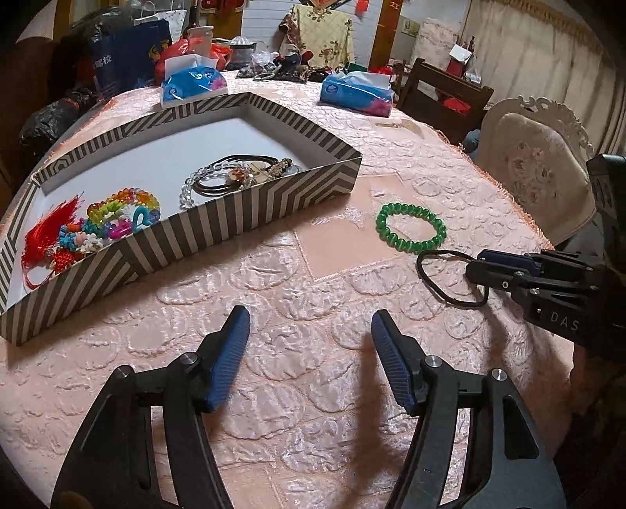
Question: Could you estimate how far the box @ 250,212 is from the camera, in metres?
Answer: 0.149 metres.

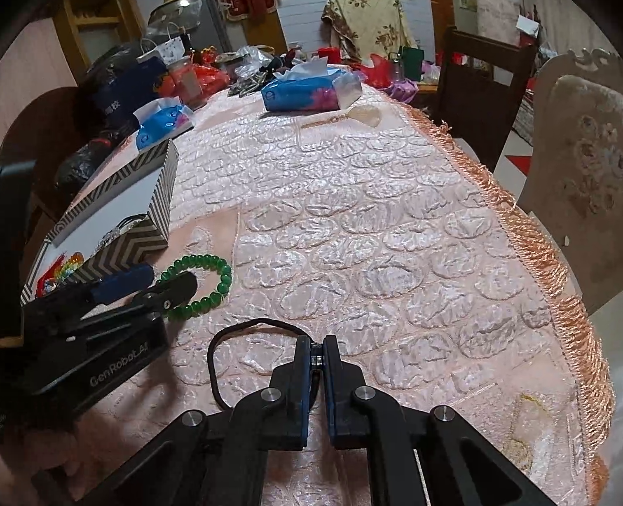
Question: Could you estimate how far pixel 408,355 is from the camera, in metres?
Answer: 0.113 metres.

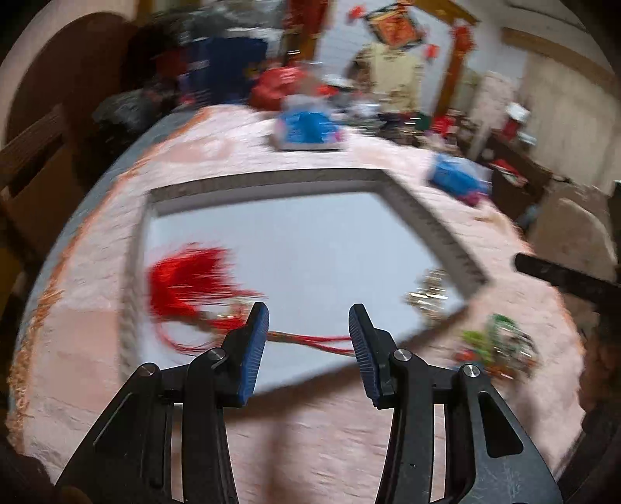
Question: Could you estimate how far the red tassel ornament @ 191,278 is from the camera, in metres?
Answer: 0.193 metres.

